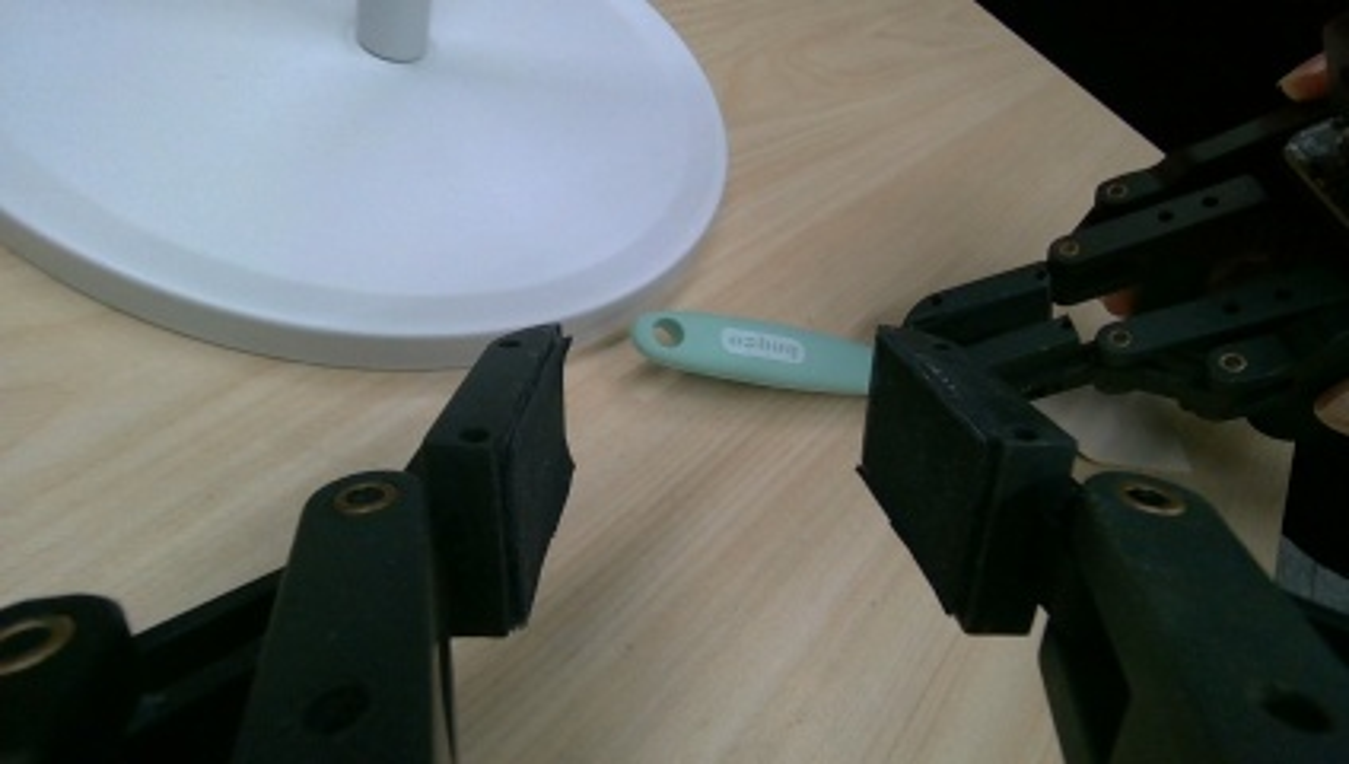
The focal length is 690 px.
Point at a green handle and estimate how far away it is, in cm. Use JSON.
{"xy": [765, 354], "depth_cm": 17.5}
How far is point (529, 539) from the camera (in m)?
0.09
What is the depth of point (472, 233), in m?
0.17
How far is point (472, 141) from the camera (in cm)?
18.7
